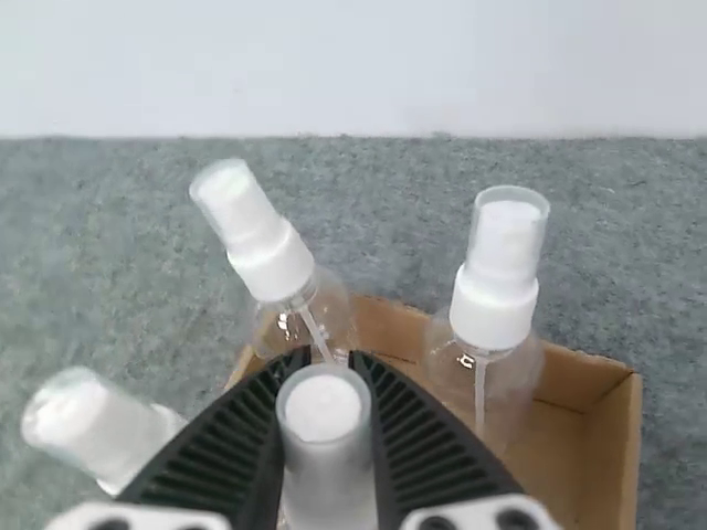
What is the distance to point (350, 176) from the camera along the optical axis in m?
0.455

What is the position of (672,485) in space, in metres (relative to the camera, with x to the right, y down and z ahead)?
(0.170, 0.120, 0.273)

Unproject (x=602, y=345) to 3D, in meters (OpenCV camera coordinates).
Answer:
(0.160, 0.053, 0.334)

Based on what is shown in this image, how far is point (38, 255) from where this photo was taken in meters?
0.433

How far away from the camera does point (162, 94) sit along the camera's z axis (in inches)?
19.38

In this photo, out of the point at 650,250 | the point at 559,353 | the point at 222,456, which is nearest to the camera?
the point at 222,456

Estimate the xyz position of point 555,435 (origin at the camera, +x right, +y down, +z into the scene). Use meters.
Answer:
(0.113, 0.099, 0.293)

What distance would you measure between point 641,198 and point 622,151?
0.055 metres

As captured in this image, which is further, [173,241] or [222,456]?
[173,241]

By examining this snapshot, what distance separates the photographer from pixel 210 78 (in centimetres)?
46.7

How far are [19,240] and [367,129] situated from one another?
0.337 m

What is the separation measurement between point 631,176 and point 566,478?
10.22 inches

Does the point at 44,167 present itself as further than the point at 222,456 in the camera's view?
Yes

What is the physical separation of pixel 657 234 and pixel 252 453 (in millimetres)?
381

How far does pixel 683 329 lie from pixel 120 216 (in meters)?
0.454

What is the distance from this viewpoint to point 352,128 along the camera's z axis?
504mm

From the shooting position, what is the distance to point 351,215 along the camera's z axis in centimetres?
42.7

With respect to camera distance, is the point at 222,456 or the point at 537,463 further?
the point at 537,463

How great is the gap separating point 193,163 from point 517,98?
307mm

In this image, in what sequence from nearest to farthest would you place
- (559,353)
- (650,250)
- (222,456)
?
(222,456) < (559,353) < (650,250)

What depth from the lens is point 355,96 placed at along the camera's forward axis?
465 millimetres

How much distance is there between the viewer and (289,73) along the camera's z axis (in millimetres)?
452

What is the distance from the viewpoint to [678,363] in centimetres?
31.7
